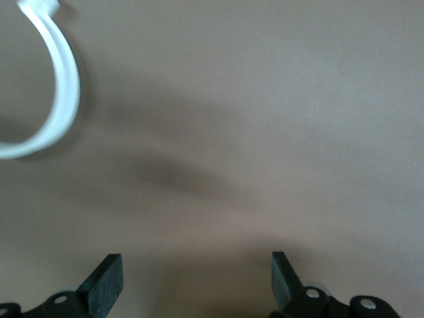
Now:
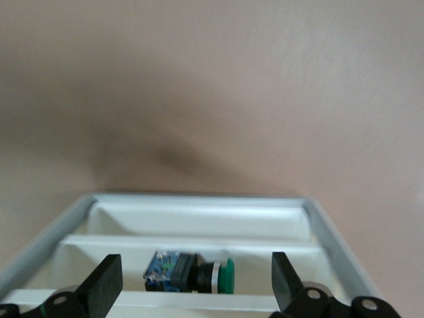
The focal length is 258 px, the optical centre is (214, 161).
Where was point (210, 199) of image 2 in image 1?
out of view
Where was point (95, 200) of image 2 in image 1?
out of view
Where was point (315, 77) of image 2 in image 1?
[339, 240]
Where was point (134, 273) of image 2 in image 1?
out of view
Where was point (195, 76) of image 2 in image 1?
[232, 250]
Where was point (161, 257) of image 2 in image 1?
out of view
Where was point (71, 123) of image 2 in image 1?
[121, 295]
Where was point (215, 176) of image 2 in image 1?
out of view
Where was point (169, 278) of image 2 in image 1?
out of view
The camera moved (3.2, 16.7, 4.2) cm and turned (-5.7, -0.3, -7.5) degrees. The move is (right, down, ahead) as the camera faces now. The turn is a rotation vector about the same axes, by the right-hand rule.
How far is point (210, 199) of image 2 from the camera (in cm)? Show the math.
Same point in image 1: out of view, so can't triangulate
Estimated depth: about 30.8 cm
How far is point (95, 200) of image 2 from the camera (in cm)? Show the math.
Same point in image 1: out of view, so can't triangulate
Estimated depth: about 31.3 cm
